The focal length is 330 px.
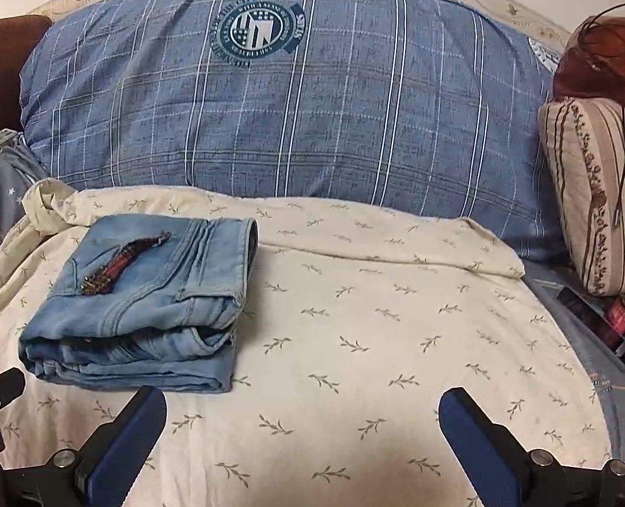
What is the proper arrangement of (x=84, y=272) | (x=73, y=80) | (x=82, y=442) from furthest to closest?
(x=73, y=80) > (x=84, y=272) > (x=82, y=442)

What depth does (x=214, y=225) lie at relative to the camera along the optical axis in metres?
0.335

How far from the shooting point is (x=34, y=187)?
390 millimetres

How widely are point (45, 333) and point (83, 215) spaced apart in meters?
0.322

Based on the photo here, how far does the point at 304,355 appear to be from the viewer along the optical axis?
26.6 cm

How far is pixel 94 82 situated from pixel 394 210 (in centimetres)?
58.7

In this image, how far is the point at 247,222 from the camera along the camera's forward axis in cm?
32.7

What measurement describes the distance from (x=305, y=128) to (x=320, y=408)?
0.406 meters

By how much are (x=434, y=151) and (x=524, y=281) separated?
0.804 ft

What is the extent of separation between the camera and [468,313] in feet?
1.025

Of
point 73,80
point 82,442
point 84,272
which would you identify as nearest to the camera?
point 82,442

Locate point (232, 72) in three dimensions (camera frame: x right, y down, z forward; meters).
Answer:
(-0.127, -0.303, 0.463)

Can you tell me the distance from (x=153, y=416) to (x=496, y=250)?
460 mm

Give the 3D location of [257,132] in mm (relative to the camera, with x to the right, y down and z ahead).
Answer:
(-85, -192, 482)

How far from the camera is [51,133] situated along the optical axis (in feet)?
1.459

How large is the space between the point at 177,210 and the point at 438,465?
45.9 cm

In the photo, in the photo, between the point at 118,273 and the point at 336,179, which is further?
the point at 336,179

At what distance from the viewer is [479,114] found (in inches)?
18.26

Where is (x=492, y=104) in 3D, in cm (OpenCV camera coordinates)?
(31.2, -26.9, 46.4)

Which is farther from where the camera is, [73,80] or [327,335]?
[73,80]

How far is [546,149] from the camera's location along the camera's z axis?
0.414 meters

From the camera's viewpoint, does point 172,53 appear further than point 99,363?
Yes

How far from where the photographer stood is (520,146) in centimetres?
48.0
